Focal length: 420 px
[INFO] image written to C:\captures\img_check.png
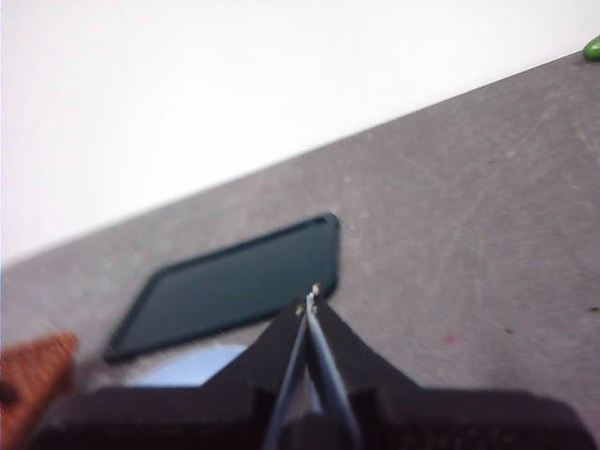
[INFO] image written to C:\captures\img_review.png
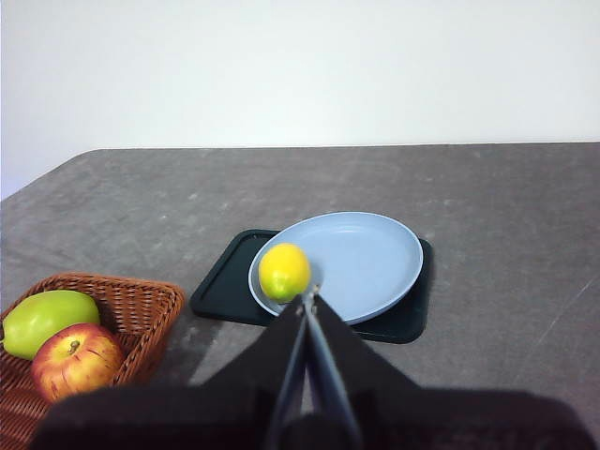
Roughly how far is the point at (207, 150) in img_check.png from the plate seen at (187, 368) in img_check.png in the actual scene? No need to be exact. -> ~530 millimetres
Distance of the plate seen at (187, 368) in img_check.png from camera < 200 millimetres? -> no
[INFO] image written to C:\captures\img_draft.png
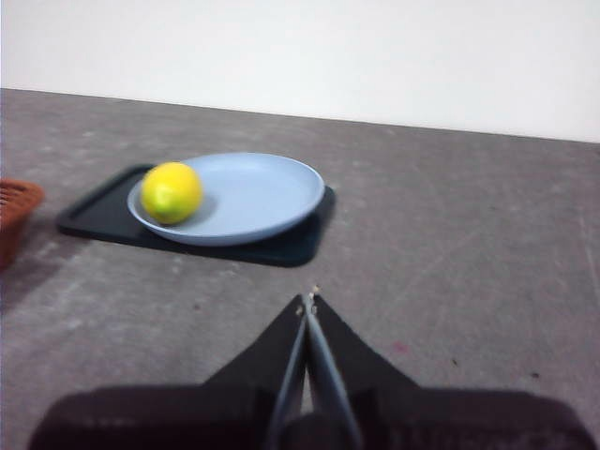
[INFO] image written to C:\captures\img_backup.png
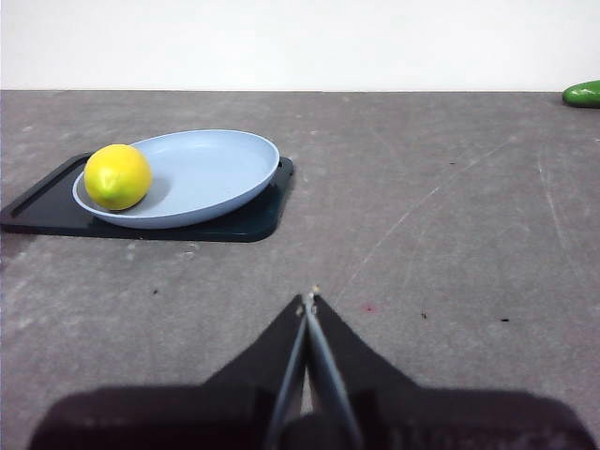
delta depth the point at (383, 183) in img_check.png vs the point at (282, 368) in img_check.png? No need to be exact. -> ~458 millimetres
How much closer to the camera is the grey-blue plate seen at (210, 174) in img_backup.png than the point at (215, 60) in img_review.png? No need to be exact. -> 338 millimetres
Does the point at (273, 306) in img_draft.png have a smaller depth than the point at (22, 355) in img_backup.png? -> no
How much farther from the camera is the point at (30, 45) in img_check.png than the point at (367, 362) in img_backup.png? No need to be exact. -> 643 millimetres
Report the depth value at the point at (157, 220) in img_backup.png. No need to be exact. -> ~357 millimetres
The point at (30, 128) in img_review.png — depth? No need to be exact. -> ~1005 millimetres
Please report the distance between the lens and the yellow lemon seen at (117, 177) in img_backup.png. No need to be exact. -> ~370 millimetres
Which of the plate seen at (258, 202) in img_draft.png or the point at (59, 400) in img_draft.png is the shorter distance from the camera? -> the point at (59, 400) in img_draft.png
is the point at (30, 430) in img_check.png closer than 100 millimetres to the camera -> no
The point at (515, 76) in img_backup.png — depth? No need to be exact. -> ~708 millimetres
